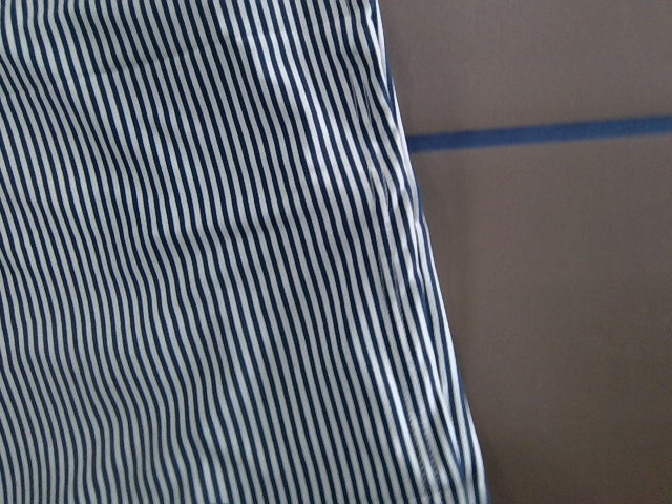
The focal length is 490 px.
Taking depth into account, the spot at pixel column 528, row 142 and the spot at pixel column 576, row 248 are 6.3 cm apart.
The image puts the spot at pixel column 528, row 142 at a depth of 26.1 cm.
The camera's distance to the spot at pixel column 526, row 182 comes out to 26.1 cm.
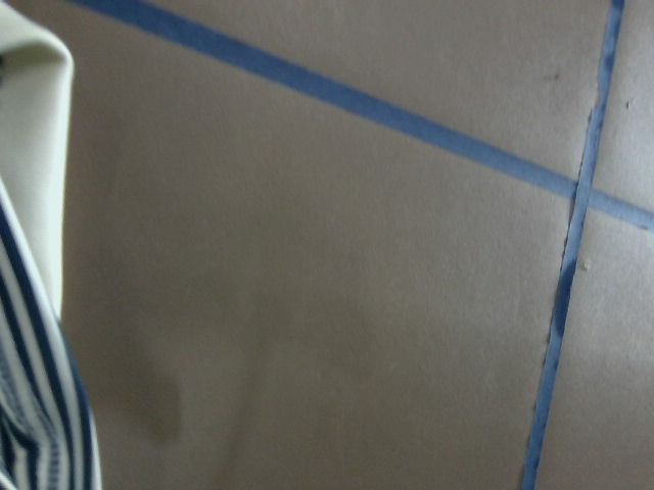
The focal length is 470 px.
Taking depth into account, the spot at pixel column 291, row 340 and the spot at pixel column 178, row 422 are 5.1 cm apart.
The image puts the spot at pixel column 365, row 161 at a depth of 20.2 cm.
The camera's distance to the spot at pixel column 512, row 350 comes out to 23.8 cm.
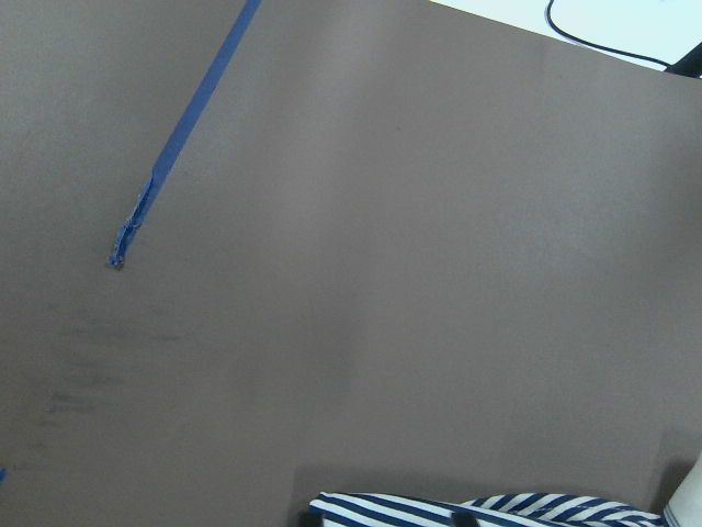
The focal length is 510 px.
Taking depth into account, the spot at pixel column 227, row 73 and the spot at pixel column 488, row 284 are 20.9 cm apart.
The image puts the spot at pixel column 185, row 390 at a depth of 24.7 cm.
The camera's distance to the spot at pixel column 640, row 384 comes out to 26.9 cm.
